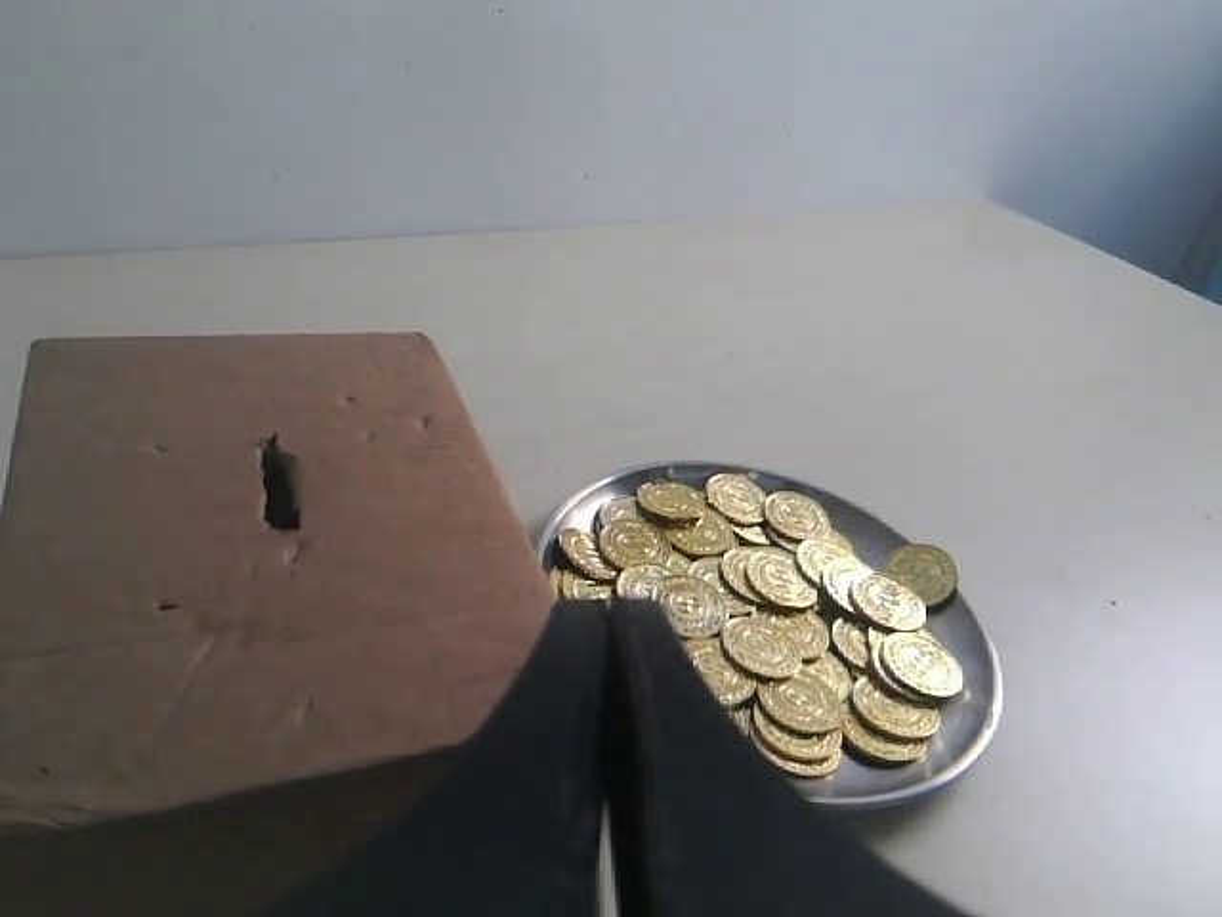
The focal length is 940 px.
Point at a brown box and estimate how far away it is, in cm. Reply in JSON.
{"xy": [235, 688], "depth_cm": 20.9}
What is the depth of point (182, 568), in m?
0.237
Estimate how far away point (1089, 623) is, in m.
0.463
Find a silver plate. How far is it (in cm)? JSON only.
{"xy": [969, 717], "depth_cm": 38.2}
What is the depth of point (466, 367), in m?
0.565
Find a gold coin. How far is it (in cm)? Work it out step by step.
Location: (923, 568)
Edges: (898, 548), (952, 591)
Apparent size = sqrt((952 - 898)**2 + (591 - 548)**2) = 69 px
Real size ~ 3.3 cm
Distance from the camera = focal length * real size / apparent size = 940 * 3.3 / 69 = 45.0 cm
